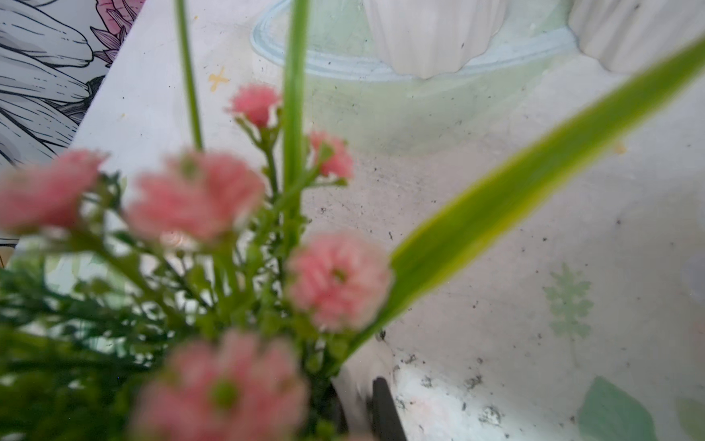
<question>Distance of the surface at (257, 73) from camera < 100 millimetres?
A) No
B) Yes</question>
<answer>A</answer>
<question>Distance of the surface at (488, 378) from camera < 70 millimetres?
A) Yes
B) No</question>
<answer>B</answer>
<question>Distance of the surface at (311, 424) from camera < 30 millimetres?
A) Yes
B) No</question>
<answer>B</answer>
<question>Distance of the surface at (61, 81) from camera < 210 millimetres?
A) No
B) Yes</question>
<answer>A</answer>
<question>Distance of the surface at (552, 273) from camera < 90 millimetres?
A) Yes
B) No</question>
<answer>B</answer>
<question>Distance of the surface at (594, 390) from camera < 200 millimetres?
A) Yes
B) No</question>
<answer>A</answer>
